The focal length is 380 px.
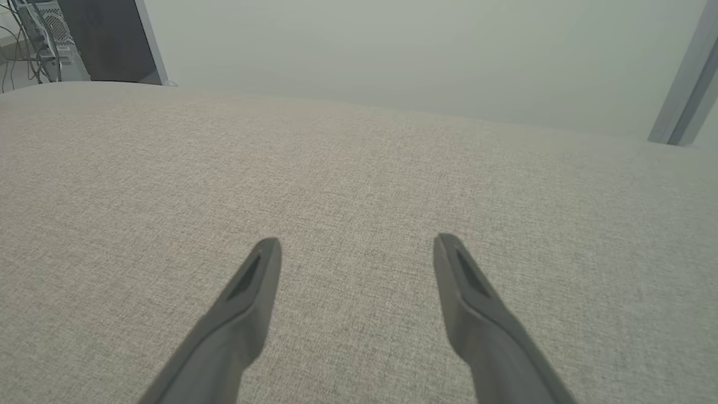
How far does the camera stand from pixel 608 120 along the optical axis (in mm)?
612

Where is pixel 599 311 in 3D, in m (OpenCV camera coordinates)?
(0.113, 0.051, 0.178)

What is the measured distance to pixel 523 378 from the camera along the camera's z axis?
0.065 m

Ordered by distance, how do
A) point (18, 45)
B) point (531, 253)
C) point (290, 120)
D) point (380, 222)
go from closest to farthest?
point (531, 253) → point (380, 222) → point (290, 120) → point (18, 45)

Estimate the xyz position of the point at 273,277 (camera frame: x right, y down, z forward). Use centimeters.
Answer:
(-2.2, 1.9, 9.5)

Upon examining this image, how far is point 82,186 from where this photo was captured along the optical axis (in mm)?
269

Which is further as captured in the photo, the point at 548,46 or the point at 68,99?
the point at 548,46

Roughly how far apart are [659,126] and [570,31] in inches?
8.17

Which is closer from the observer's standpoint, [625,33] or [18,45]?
[625,33]

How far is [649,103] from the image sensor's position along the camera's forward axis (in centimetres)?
58.0

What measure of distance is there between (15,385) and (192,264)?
0.090 meters

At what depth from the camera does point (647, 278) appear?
194 millimetres

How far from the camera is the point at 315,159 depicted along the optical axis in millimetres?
295

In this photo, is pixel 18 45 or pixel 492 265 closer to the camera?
pixel 492 265

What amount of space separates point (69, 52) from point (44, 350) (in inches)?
63.84

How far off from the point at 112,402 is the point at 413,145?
257 mm

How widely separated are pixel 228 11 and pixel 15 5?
1.142 m

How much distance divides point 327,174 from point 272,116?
133 mm

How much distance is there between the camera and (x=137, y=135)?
1.108 feet

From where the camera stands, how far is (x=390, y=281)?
192 millimetres

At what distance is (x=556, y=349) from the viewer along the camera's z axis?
0.162m

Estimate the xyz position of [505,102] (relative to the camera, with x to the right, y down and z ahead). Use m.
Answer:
(0.247, -0.169, 0.652)

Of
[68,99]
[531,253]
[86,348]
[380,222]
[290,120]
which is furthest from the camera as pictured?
[68,99]
